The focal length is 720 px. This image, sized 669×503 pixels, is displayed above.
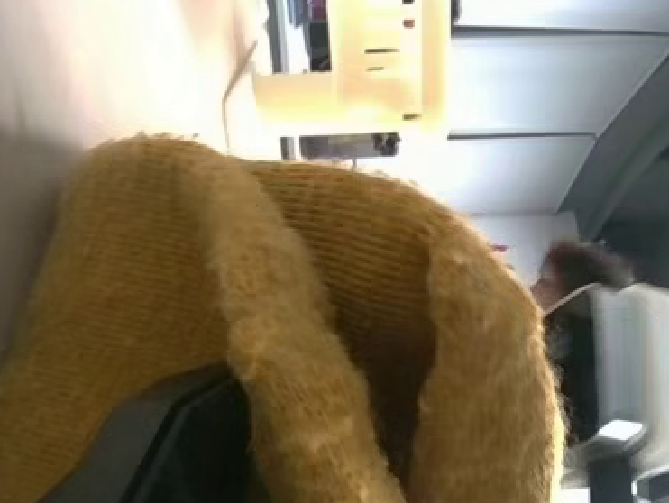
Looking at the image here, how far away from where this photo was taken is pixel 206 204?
0.353ft

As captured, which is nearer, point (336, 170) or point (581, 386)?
point (336, 170)

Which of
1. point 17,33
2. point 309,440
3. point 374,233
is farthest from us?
point 17,33

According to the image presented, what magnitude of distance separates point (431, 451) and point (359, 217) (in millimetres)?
34

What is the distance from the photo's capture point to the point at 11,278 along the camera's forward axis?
0.113m

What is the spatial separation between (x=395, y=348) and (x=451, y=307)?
12 mm

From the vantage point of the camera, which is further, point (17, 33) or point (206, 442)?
point (17, 33)

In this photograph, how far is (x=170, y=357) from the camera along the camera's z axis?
0.347ft

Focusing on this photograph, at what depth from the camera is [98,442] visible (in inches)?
2.87

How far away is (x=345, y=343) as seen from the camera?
9.7 centimetres

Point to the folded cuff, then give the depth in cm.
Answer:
(359,429), 8.1 cm

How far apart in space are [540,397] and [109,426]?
0.157ft

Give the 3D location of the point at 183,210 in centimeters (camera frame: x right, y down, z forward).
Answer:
(-2.2, -0.6, 11.2)

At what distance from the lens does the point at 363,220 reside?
0.322 ft

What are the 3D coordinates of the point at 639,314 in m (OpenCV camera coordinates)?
(0.078, 0.016, 0.173)

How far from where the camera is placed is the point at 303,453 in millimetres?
76

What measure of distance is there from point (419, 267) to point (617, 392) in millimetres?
96

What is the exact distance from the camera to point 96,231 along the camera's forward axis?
11.4cm
